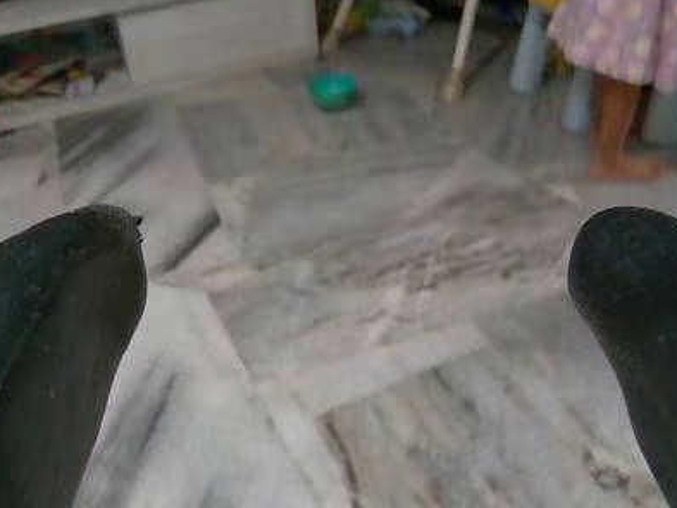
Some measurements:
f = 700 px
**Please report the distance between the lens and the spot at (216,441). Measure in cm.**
Its depth is about 102.6 cm.

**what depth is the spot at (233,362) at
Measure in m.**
The spot at (233,362) sits about 1.141 m away.

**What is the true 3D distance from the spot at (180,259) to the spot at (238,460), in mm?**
It's about 478 mm.

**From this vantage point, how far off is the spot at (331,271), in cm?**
Close to 130.6 cm.

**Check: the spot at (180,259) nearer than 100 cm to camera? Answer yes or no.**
No.

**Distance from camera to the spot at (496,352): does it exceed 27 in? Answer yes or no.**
Yes.

